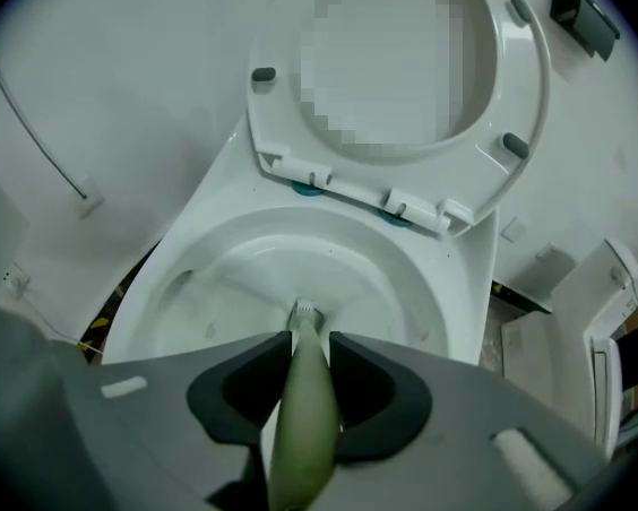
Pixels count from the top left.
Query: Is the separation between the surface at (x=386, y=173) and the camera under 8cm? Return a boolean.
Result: false
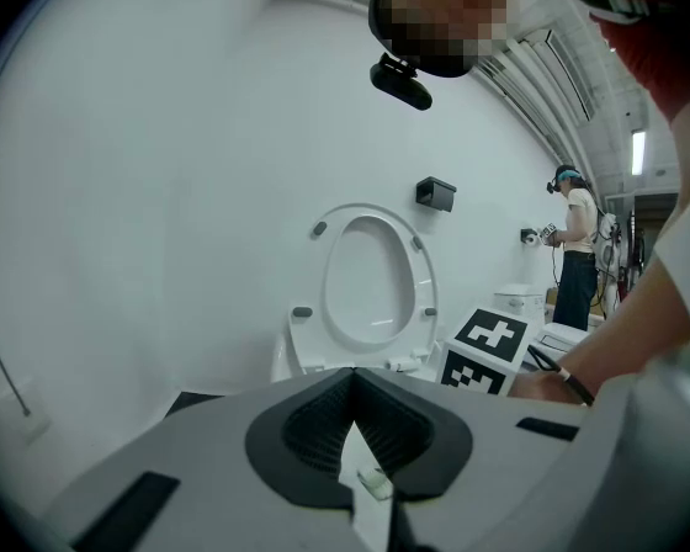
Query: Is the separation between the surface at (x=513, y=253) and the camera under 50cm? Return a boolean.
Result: false
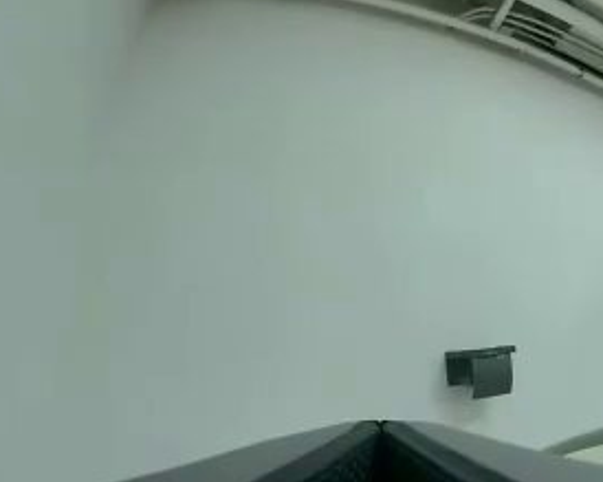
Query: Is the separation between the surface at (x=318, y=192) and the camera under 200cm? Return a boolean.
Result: true
